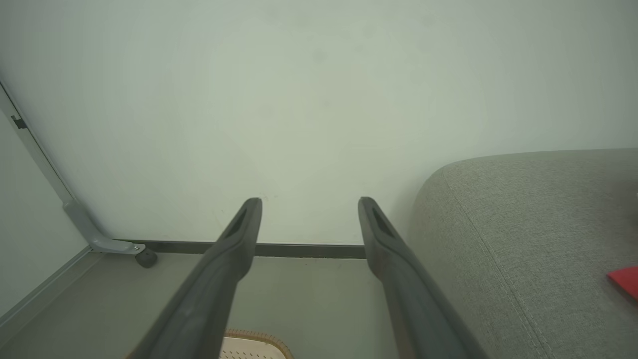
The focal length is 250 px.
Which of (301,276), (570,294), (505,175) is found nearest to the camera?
(570,294)

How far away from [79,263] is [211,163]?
0.606 m

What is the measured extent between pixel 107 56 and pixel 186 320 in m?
0.681

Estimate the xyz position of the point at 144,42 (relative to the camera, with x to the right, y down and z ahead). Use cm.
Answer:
(-34.4, -30.2, 46.8)

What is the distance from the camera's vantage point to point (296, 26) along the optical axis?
41.2 centimetres

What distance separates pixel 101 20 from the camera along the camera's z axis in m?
0.456

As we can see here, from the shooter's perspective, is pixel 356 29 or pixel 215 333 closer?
pixel 215 333

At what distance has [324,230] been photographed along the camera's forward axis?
0.649 m

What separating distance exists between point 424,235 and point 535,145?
27.9 centimetres

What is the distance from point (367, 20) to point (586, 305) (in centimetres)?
44.4

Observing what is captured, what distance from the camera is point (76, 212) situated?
71.7 cm

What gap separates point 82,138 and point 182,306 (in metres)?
0.826

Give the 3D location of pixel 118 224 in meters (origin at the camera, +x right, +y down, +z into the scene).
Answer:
(-0.653, 0.093, 0.776)

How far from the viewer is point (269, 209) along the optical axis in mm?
639

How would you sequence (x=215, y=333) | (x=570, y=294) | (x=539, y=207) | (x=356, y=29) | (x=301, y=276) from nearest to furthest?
1. (x=215, y=333)
2. (x=570, y=294)
3. (x=539, y=207)
4. (x=356, y=29)
5. (x=301, y=276)

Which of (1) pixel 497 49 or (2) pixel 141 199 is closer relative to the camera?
(1) pixel 497 49

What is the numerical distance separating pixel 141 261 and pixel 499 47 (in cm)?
100.0

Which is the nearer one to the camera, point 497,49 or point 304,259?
point 497,49

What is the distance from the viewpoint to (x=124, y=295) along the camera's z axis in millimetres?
670

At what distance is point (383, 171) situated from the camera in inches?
20.83

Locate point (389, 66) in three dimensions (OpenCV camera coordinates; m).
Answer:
(0.119, -0.223, 0.419)

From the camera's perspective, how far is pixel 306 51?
43.0cm

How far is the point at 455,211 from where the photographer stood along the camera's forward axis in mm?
335
